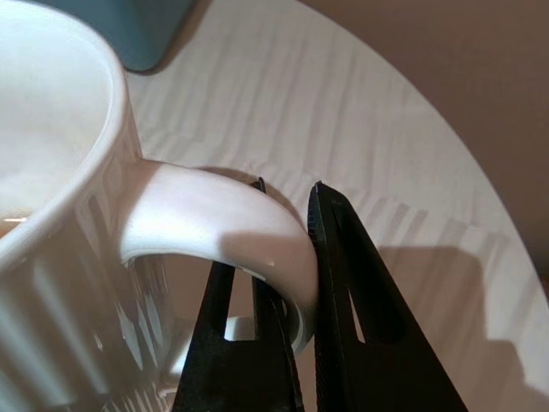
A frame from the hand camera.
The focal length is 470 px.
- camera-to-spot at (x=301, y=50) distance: 295 millimetres
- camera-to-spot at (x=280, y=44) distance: 297 millimetres
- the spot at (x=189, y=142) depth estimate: 272 millimetres
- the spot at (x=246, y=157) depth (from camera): 267 millimetres
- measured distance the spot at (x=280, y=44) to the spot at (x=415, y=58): 127 millimetres
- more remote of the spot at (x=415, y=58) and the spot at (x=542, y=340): the spot at (x=415, y=58)
